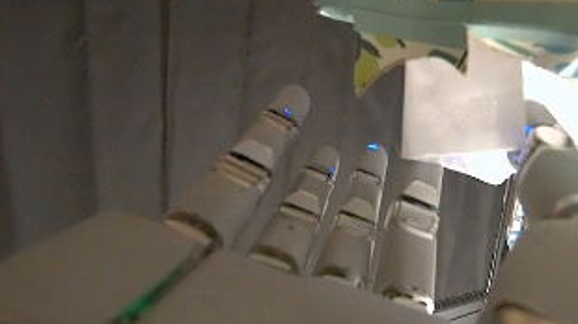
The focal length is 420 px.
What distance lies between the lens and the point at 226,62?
0.658 m

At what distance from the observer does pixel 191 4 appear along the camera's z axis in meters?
0.625

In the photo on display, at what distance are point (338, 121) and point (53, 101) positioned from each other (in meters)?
0.387

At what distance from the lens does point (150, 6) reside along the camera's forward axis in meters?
0.610

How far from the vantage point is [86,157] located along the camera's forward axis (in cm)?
62.7

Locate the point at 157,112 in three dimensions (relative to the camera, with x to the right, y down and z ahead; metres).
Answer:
(-0.167, -0.061, 0.643)

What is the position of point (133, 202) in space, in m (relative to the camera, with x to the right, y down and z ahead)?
(-0.203, 0.053, 0.659)

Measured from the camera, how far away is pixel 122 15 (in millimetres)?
603

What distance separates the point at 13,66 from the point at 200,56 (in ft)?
0.646

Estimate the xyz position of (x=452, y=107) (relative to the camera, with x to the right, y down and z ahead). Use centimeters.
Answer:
(5.2, -1.7, 12.6)

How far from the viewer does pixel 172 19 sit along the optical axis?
24.45 inches

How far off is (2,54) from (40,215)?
180 mm

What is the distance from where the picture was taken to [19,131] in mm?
597

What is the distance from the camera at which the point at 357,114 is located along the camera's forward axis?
75.3 cm

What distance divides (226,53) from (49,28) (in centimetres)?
19.6

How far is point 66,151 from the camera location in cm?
61.7
